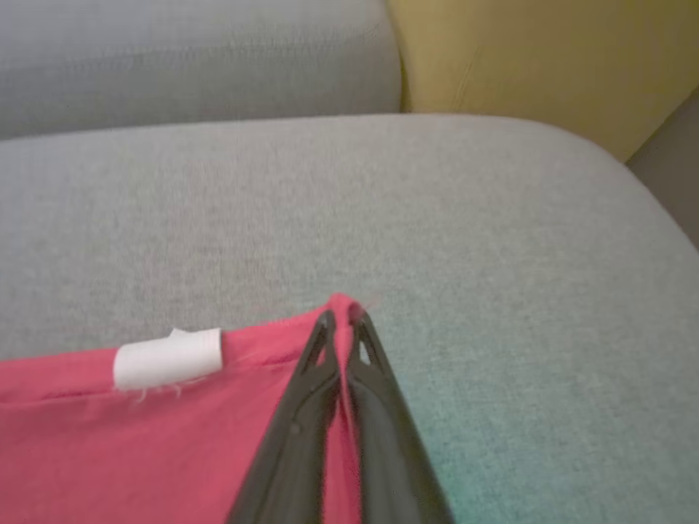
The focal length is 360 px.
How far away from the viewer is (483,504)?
0.121 metres

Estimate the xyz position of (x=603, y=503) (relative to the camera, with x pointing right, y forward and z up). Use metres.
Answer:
(0.095, 0.126, -0.090)

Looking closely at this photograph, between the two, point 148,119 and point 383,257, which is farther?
point 148,119

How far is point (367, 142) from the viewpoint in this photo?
0.236 m

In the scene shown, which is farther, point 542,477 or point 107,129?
point 107,129

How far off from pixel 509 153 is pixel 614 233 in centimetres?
8.1

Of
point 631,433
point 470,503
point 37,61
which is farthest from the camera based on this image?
point 37,61

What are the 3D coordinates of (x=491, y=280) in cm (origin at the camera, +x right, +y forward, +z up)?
(6.9, 17.7, -0.9)

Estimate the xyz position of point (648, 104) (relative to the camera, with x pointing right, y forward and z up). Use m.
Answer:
(0.323, 0.398, 0.170)

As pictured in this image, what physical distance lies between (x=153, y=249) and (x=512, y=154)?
0.739 ft

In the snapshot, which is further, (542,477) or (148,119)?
(148,119)

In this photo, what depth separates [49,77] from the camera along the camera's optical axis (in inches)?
12.32

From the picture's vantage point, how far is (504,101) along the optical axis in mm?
374

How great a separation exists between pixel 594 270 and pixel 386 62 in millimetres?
321

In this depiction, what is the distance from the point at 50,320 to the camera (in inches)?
5.45

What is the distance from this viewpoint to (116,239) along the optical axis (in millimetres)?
166

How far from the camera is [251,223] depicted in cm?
18.1

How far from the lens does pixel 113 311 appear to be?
5.65 inches

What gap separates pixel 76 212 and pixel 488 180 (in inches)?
8.93

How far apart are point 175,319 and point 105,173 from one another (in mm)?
109

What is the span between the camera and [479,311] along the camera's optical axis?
0.166 m

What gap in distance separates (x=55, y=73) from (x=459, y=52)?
1.202ft

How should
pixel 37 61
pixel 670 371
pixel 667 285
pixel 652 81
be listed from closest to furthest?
pixel 670 371
pixel 667 285
pixel 37 61
pixel 652 81
